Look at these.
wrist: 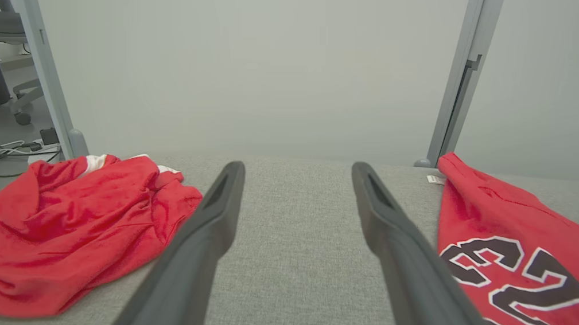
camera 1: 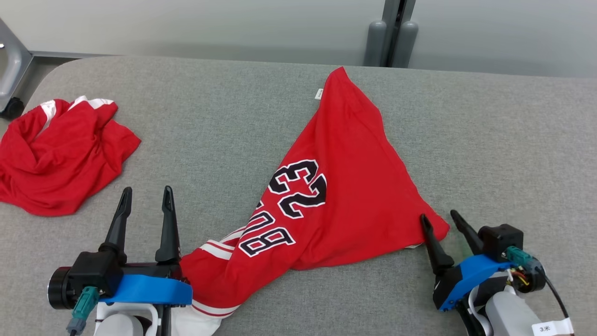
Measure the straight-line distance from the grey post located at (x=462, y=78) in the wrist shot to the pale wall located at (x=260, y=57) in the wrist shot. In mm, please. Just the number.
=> 460
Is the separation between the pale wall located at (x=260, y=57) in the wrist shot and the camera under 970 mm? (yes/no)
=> yes
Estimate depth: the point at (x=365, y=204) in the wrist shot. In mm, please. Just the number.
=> 87
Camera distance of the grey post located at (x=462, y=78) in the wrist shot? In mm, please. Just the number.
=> 607
